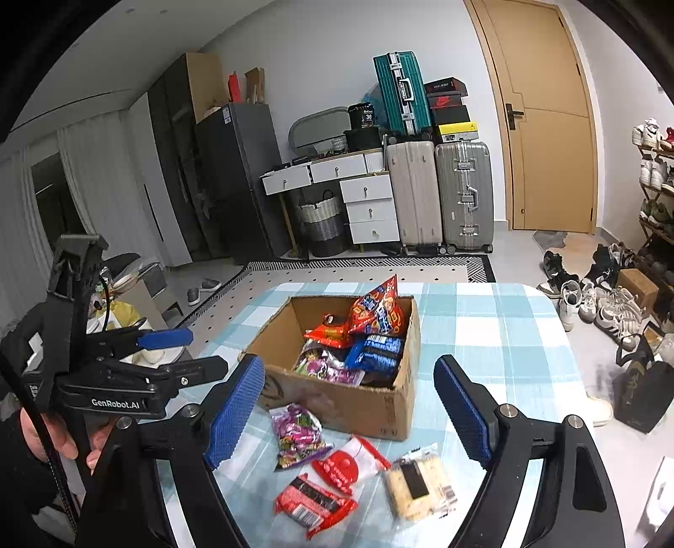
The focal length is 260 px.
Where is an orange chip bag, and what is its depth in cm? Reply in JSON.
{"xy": [375, 312], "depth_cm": 30.3}
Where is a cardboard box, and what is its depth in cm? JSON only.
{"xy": [354, 409], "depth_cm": 23.5}
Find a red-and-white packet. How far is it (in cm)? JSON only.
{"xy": [354, 463], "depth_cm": 22.0}
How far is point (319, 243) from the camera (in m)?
1.955
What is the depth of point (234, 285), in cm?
190.6
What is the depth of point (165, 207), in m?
2.203
